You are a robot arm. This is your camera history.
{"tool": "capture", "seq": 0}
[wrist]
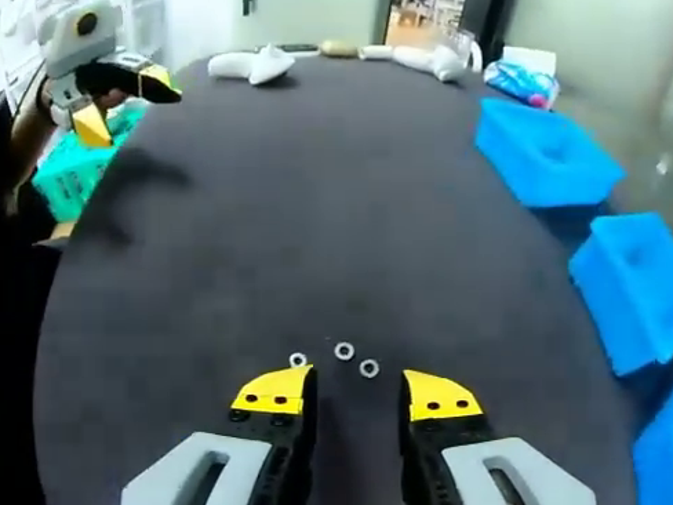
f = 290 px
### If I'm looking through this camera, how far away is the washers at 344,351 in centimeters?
14.9cm

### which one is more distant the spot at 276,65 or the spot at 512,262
The spot at 276,65

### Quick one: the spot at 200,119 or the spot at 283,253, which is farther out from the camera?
The spot at 200,119

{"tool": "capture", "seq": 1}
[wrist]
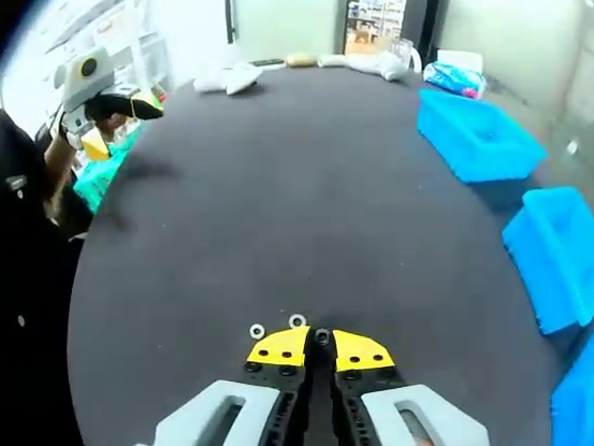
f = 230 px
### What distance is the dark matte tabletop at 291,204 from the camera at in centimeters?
17.7cm

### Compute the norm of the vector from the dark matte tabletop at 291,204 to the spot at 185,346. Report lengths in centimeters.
12.9cm

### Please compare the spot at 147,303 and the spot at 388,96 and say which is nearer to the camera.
The spot at 147,303

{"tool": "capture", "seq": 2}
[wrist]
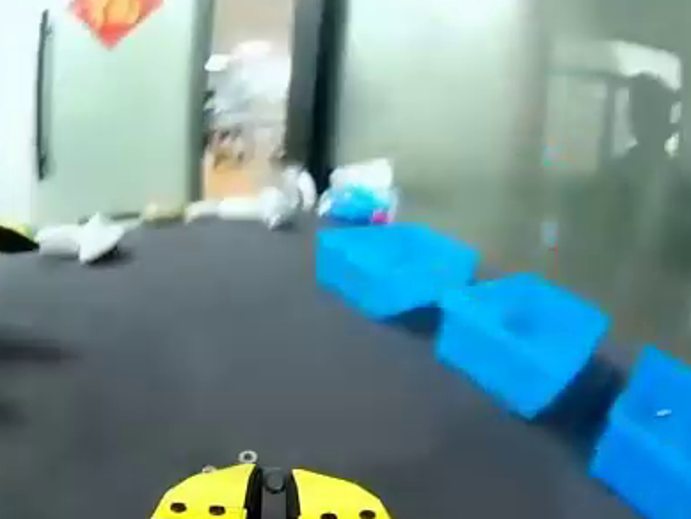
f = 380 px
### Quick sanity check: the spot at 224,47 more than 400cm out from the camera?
No

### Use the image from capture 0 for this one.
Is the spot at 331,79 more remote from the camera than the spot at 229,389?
Yes

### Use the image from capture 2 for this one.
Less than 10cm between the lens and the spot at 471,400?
No

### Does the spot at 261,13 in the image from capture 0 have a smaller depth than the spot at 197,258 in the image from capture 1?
No

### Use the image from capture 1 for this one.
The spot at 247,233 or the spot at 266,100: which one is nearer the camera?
The spot at 247,233

